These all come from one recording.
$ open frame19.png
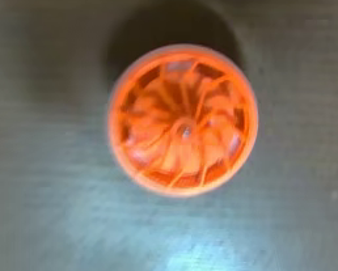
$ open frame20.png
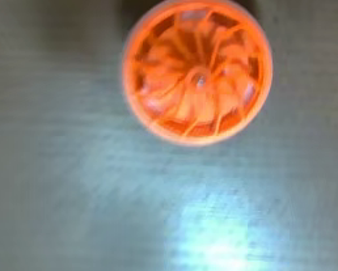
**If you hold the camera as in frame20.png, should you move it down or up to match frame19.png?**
up

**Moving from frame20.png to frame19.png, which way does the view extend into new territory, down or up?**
up

